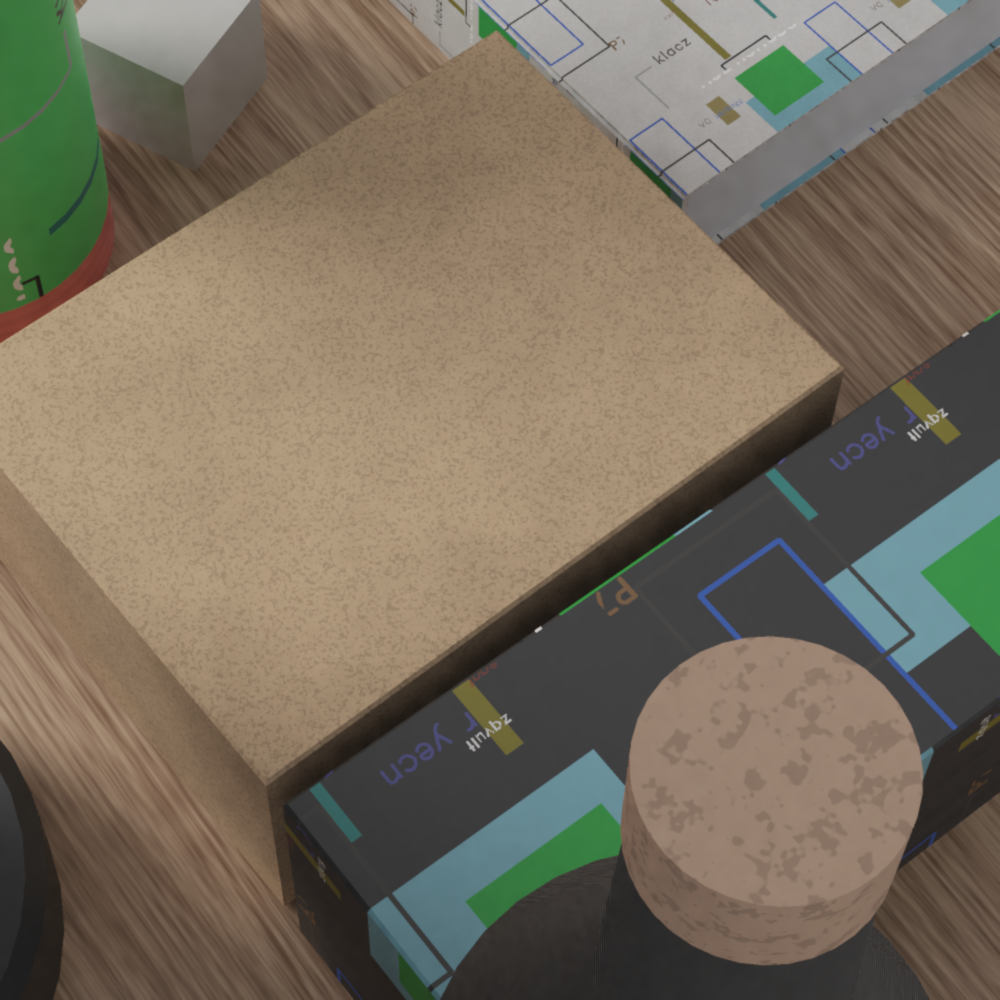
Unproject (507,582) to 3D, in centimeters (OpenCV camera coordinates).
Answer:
(0.2, 1.7, 54.8)

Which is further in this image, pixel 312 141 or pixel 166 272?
pixel 312 141

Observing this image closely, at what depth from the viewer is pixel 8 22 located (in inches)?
22.14

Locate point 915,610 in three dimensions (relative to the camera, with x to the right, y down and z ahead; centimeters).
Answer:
(8.4, 2.2, 54.2)

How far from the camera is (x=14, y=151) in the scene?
595mm

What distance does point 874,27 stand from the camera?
664mm

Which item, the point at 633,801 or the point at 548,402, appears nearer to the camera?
the point at 633,801

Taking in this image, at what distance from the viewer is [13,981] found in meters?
0.540

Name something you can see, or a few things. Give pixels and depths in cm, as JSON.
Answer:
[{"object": "box", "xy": [381, 429], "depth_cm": 56.5}]

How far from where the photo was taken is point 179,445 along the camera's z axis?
0.563 metres

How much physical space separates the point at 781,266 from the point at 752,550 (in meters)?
0.140

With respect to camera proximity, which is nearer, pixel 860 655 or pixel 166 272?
pixel 860 655

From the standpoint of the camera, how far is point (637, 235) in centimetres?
59.1

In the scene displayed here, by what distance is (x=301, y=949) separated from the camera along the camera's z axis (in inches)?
22.79

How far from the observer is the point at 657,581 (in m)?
0.545

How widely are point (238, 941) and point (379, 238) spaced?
0.512 ft

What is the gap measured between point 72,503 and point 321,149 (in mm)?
104

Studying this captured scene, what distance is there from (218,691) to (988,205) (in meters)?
0.256
